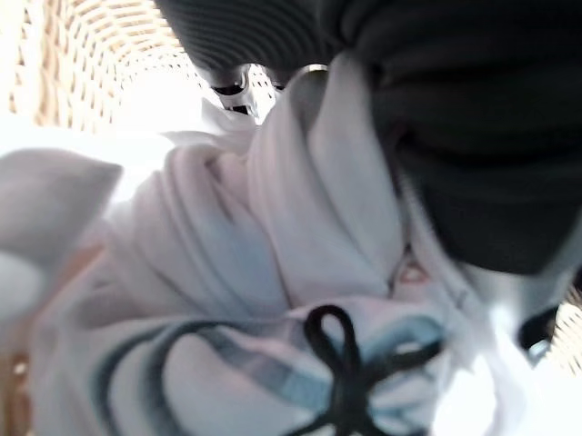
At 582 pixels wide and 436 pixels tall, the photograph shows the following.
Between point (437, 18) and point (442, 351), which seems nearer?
point (437, 18)

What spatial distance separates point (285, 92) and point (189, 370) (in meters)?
0.073

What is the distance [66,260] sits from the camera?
2.99 inches

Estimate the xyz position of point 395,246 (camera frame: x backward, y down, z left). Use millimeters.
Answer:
(-71, 3, -24)

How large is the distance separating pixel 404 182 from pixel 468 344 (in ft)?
0.145

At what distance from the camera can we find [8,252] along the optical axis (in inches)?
2.69

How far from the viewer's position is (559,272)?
0.219ft

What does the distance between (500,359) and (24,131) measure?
0.564ft

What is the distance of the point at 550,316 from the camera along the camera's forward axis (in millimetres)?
75

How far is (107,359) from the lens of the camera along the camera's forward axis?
0.065 metres

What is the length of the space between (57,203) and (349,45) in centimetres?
8.5

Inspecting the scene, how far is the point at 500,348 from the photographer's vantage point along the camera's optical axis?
0.241ft

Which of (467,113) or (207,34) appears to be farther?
(207,34)

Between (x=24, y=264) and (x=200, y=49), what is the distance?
0.075m

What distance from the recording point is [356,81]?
66 millimetres

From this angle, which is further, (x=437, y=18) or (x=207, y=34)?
(x=207, y=34)

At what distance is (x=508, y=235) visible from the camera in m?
0.062

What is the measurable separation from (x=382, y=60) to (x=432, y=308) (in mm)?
56

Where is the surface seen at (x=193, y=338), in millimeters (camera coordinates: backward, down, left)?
(-68, 25, 25)

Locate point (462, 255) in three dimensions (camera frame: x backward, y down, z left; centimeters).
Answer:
(-7.0, 0.5, -4.1)

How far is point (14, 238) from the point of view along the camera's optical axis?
0.069m
